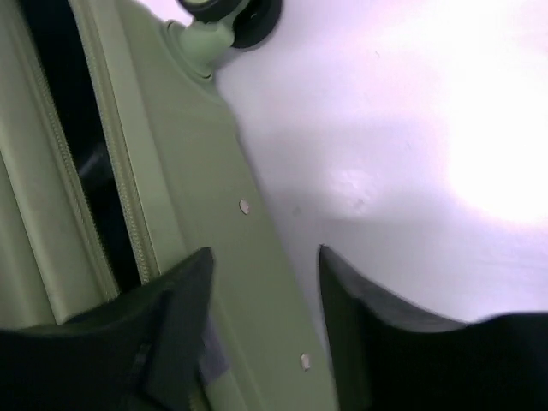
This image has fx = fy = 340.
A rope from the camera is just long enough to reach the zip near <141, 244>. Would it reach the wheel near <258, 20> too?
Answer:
no
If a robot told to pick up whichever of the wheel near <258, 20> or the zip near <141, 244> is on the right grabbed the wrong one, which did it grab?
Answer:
the zip
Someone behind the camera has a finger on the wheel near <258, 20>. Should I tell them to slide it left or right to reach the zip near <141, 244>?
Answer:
left
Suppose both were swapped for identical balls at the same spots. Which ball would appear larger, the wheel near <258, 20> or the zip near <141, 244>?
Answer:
the zip
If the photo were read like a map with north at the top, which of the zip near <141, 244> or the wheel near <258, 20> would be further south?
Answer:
the zip
